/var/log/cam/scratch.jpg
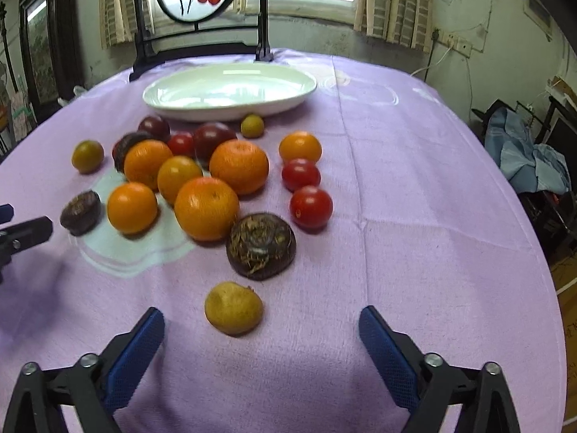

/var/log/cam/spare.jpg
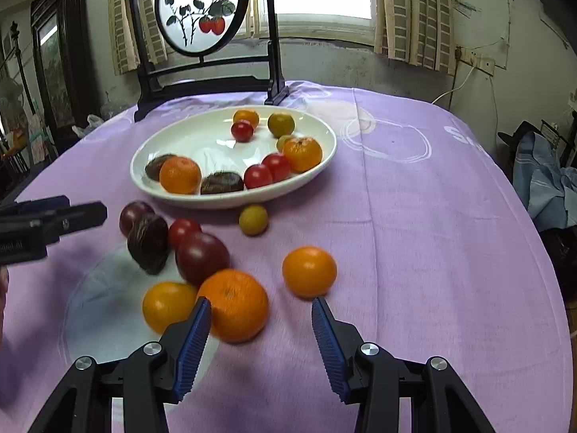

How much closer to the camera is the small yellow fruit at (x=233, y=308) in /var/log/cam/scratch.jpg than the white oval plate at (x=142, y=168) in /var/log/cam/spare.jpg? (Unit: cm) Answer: 15.5cm.
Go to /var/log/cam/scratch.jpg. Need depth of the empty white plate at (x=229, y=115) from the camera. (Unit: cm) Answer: 23.6cm.
